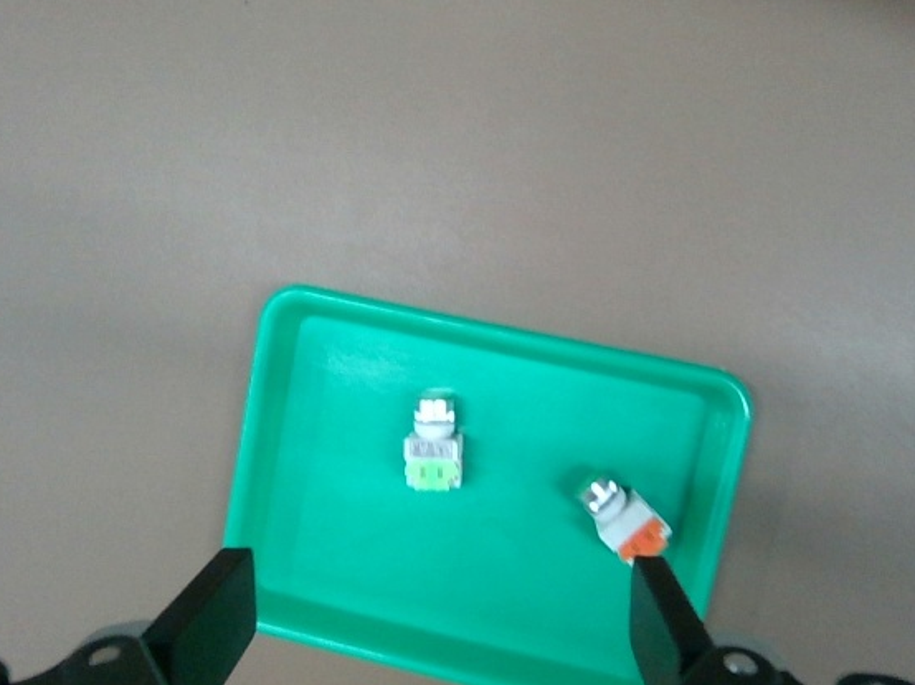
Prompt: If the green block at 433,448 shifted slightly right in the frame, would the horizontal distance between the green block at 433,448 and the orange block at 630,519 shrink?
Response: yes

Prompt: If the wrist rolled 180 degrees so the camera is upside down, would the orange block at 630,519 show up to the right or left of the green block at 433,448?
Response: left

